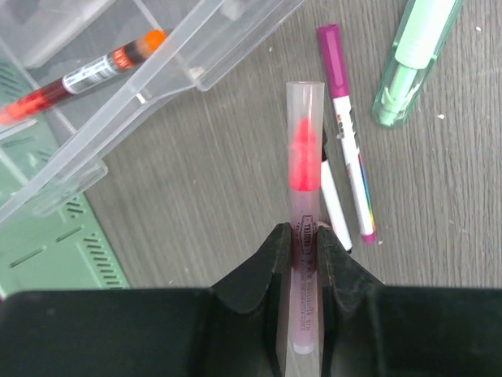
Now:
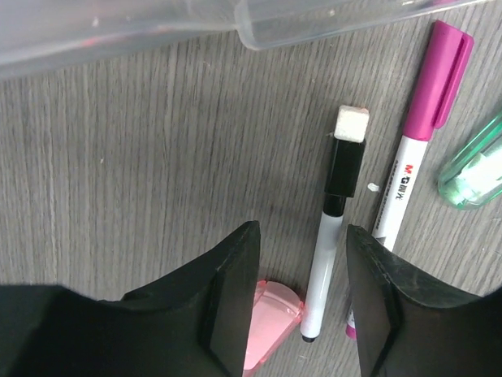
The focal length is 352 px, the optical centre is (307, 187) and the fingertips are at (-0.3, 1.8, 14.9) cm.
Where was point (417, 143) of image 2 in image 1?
[341, 99]
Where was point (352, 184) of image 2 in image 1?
[323, 140]
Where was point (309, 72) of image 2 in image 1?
[274, 86]
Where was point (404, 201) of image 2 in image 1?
[349, 138]
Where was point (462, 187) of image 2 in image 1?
[385, 112]
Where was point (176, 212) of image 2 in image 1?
[241, 196]
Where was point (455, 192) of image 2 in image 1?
[384, 118]
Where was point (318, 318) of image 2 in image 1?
[343, 235]
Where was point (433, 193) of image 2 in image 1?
[377, 124]
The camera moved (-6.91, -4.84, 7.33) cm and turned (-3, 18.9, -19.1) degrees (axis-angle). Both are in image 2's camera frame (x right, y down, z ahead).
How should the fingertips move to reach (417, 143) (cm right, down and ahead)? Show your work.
Match in image 1: (341, 99)
Lens distortion: small
Without the rotation = (341, 99) rotated by (3, -18.9, 19.1) degrees = (256, 75)
Parallax in x = 256 - 417 = -161 px
Pixels from centre = 256 - 307 = -51 px
Depth = (focal length * move right - pixels from centre * move ahead) / parallax = (352 * (-6.91) - (-51) * 7.33) / (-161) = (-2432.32 - (-373.83)) / (-161) = -2058.49 / (-161) = 12.8 cm
Right of the camera = (x - centre x) * depth / focal length = (417 - 307) * 12.8 / 352 = 4.0 cm
Down from the camera = (y - centre y) * depth / focal length = (143 - 187) * 12.8 / 352 = -1.6 cm
From the fingertips = (right, down, depth) - fingertips = (4.0, -1.6, 12.8) - (-0.3, 1.8, 14.9) = (4.3, -3.4, -2.1) cm
Would the fingertips close on that exact spot? no
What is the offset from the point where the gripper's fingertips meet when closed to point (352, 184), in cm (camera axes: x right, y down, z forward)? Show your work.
Match in image 1: (323, 140)
Lens distortion: small
Without the rotation = (323, 140) rotated by (3, -18.9, 19.1) degrees = (225, 108)
Parallax in x = 225 - 352 = -127 px
Pixels from centre = 225 - 307 = -82 px
Depth = (focal length * move right - pixels from centre * move ahead) / parallax = (352 * (-6.91) - (-82) * 7.33) / (-127) = (-2432.32 - (-601.06)) / (-127) = -1831.26 / (-127) = 14.4 cm
Right of the camera = (x - centre x) * depth / focal length = (352 - 307) * 14.4 / 352 = 1.8 cm
Down from the camera = (y - centre y) * depth / focal length = (184 - 187) * 14.4 / 352 = -0.1 cm
From the fingertips = (right, down, depth) - fingertips = (1.8, -0.1, 14.4) - (-0.3, 1.8, 14.9) = (2.1, -1.9, -0.5) cm
Would the fingertips close on that exact spot? maybe
